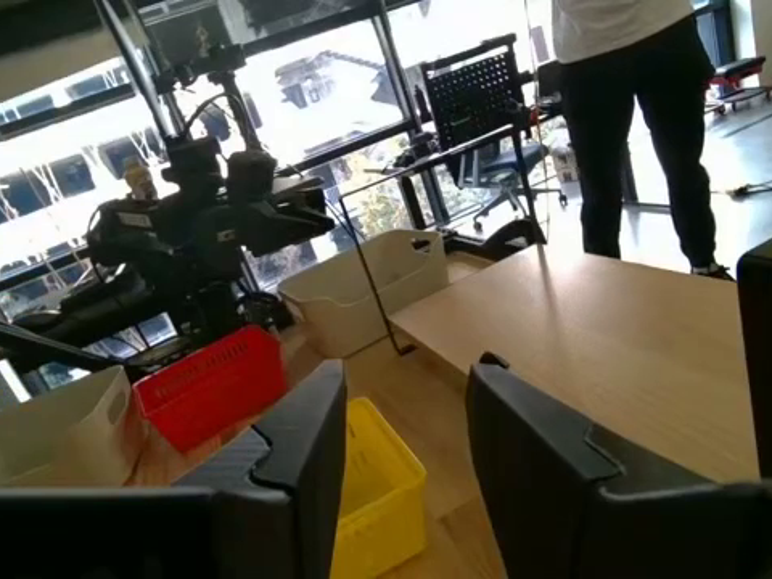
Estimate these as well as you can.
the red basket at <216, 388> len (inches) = 6
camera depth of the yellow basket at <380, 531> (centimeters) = 29
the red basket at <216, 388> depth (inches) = 21
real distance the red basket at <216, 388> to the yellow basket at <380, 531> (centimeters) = 28
